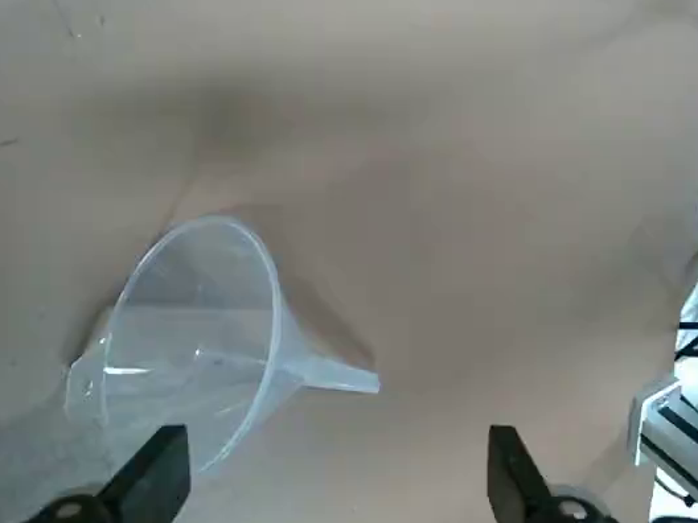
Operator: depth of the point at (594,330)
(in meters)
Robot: Around 0.326 meters
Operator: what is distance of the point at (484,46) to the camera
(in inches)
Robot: Around 8.4 inches
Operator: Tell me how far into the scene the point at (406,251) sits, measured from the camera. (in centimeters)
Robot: Around 24.2 centimeters
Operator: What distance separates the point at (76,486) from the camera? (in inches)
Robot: Around 9.0 inches
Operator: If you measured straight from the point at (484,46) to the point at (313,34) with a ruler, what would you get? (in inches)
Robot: Around 3.0 inches
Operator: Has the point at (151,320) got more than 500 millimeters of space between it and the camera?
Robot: Nope
